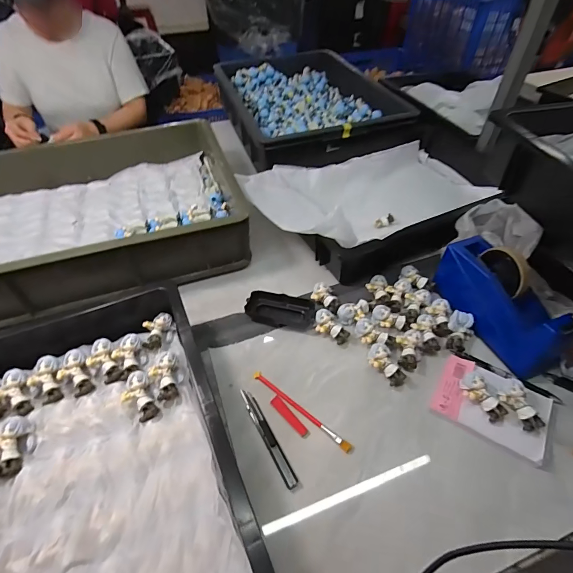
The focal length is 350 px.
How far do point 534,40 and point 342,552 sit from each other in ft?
2.72

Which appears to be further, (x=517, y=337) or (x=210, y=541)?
(x=517, y=337)

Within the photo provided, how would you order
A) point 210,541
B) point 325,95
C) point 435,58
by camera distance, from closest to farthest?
point 210,541, point 325,95, point 435,58

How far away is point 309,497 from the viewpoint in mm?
406

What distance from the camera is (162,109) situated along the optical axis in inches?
84.60

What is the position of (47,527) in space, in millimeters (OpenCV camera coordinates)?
(-248, 251, 368)

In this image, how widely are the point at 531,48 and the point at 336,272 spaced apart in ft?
1.69

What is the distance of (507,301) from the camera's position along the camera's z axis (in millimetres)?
498

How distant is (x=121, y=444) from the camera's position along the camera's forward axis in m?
0.42

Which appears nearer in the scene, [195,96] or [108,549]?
[108,549]

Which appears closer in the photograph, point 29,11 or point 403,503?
point 403,503

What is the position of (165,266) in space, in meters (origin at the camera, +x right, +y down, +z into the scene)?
(-0.208, -0.034, 0.610)

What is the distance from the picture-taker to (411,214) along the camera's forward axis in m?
0.79

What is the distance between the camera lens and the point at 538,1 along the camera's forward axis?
574mm

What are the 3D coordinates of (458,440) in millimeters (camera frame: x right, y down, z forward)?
(218, 195, 447)

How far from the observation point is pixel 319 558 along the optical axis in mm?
370

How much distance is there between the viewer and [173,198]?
0.78 meters

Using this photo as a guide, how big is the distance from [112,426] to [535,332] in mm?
561

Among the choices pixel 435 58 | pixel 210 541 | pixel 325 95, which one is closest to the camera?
pixel 210 541

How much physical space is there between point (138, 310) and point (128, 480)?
0.799 ft

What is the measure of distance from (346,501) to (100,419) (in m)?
0.31

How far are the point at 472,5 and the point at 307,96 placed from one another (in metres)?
1.59

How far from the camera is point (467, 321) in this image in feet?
1.78
